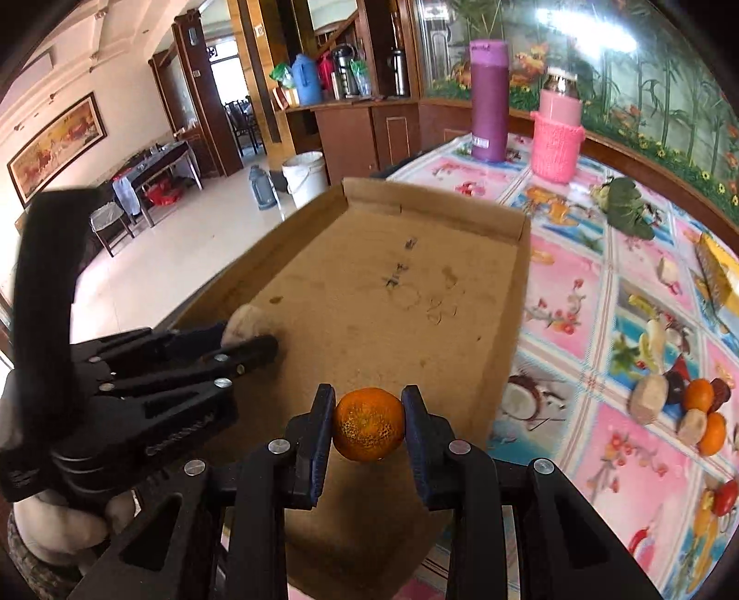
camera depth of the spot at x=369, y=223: 29 cm.
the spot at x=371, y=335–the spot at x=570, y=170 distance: 41 cm.
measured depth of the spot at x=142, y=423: 7 cm.
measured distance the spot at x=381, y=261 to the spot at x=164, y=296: 193 cm.
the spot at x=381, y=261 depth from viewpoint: 24 cm.
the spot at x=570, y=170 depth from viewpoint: 31 cm.
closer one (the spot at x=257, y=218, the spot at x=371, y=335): The spot at x=371, y=335.
